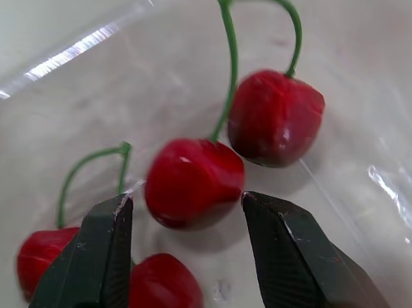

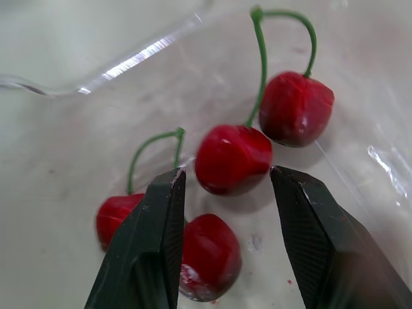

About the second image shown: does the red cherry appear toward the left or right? right
